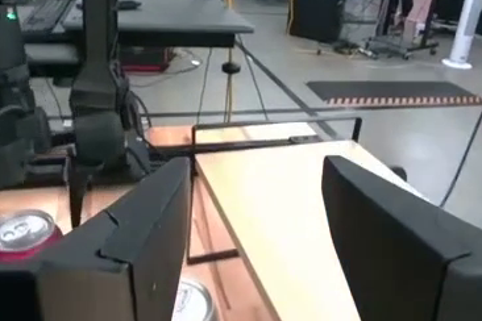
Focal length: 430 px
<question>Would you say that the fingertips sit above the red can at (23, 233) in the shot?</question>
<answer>Yes.</answer>
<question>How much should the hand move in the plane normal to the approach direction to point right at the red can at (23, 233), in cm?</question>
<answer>Left: 17.7 centimetres / down: 17.7 centimetres.</answer>
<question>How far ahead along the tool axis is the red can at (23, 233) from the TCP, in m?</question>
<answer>About 0.198 metres.</answer>
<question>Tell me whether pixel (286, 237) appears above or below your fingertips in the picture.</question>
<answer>Below.</answer>
